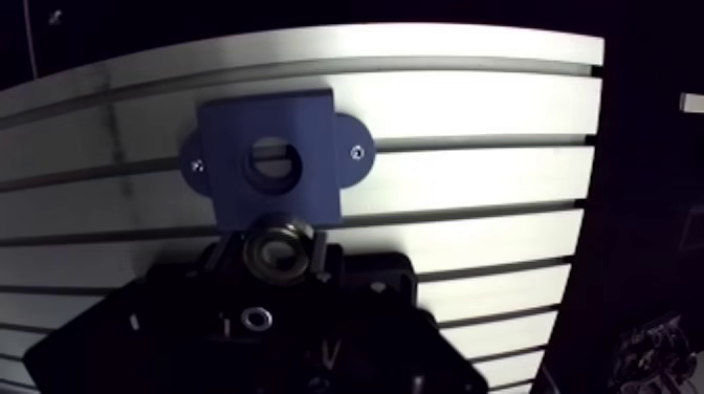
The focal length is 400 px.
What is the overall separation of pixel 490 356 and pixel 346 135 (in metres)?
0.246

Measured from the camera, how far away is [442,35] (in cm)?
21.5

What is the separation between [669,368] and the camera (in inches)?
58.32

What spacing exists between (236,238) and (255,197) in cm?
5.2

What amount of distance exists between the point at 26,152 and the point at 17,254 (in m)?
0.102

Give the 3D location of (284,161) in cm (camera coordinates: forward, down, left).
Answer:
(24.1, -2.8, 3.8)

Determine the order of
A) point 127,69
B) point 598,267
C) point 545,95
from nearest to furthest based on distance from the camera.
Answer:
point 127,69
point 545,95
point 598,267

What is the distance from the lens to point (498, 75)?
22.6 cm

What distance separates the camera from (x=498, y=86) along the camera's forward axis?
0.752 feet

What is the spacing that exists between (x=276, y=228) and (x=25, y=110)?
21.6 centimetres

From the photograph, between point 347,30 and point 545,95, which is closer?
point 347,30

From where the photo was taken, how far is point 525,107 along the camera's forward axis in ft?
0.773

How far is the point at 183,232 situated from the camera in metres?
0.265

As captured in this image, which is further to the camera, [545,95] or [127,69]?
[545,95]

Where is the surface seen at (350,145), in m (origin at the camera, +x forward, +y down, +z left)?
(0.231, -0.036, -0.001)

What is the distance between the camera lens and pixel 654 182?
53.07 inches

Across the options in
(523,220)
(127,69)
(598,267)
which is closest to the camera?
(127,69)

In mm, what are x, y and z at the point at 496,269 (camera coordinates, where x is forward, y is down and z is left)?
(292, 48, -114)

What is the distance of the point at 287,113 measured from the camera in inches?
8.13

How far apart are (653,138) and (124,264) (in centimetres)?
175.4

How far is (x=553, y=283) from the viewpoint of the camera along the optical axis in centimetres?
29.8

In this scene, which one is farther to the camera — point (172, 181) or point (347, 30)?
point (172, 181)

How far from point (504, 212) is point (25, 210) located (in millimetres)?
368
